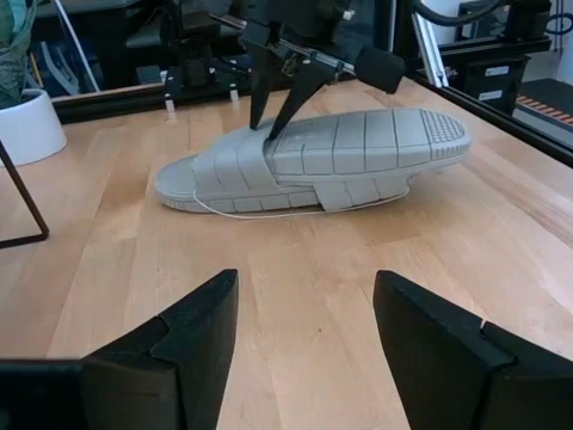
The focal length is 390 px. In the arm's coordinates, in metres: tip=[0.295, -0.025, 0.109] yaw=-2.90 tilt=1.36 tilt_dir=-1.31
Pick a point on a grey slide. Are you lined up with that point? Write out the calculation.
Grey slide: pixel (342, 148)
Where the gripper would land if lowered vertically: below the image
Gap right in the image ≈ 0.040 m
Gap up in the image ≈ 0.219 m
Image right, in the arm's axes = (cos(yaw), sin(yaw)) = (cos(-2.90), sin(-2.90)) = (-0.971, -0.239)
Image up, in the arm's axes = (-sin(yaw), cos(yaw)) = (0.239, -0.971)
Move = gap right × image right + gap up × image up = 0.040 × (-0.971, -0.239) + 0.219 × (0.239, -0.971) = (0.014, -0.222) m
New position = tip + move = (0.295, -0.025) + (0.014, -0.222) = (0.309, -0.247) m
Distance to move = √(0.014² + (-0.222)²) = 0.222 m
Lined up (within 0.02 m)? 0.222 ≥ 0.02, so no
